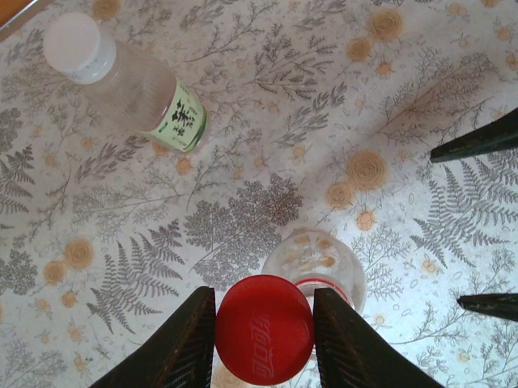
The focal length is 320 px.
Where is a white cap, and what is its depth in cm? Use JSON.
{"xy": [79, 48], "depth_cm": 18.9}
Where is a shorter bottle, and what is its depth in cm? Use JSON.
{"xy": [133, 89], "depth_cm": 23.2}
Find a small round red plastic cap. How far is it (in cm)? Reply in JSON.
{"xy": [265, 331], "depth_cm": 8.5}
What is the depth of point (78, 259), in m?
0.393
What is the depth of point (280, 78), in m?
0.377
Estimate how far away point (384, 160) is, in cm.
35.1
